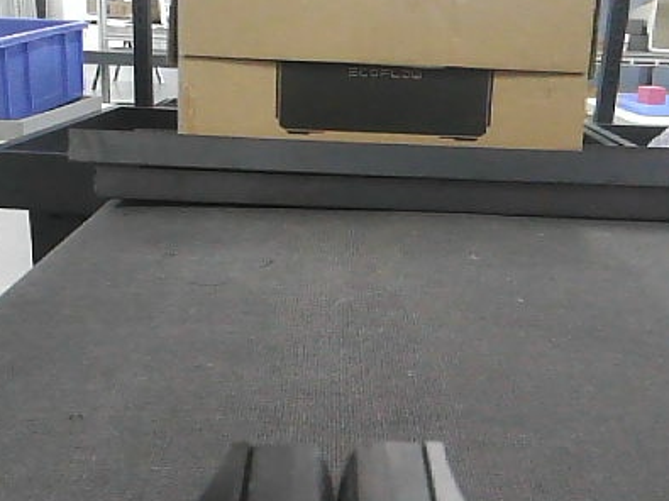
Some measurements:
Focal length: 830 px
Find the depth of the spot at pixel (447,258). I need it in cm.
The spot at pixel (447,258) is at a depth of 78.9 centimetres.
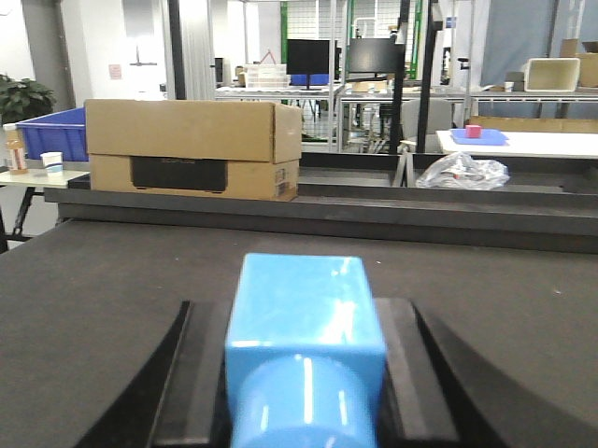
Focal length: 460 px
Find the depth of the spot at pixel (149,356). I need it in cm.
The spot at pixel (149,356) is at a depth of 62.4 centimetres.
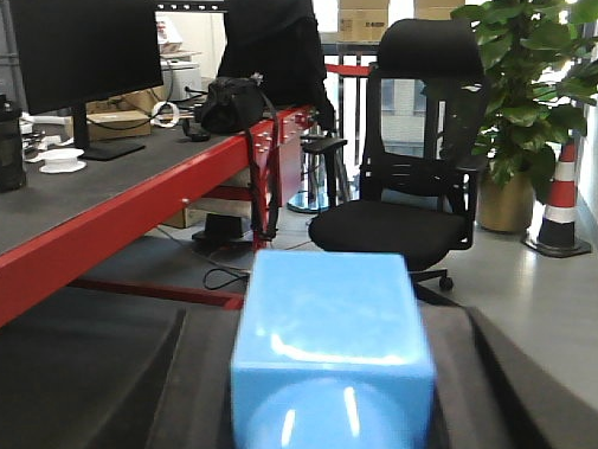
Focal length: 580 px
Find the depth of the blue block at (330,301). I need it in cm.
The blue block at (330,301) is at a depth of 9.5 centimetres.
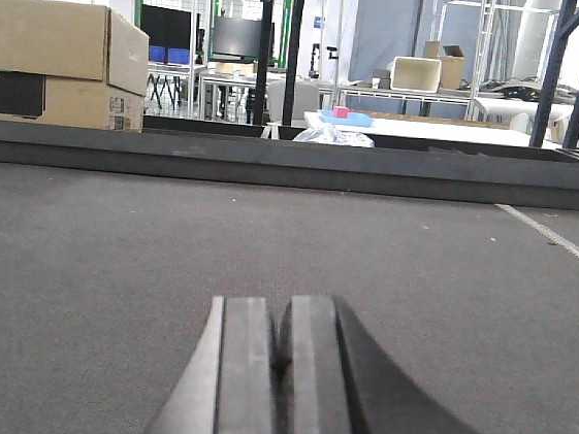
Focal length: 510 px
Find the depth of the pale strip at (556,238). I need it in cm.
The pale strip at (556,238) is at a depth of 80.6 centimetres.
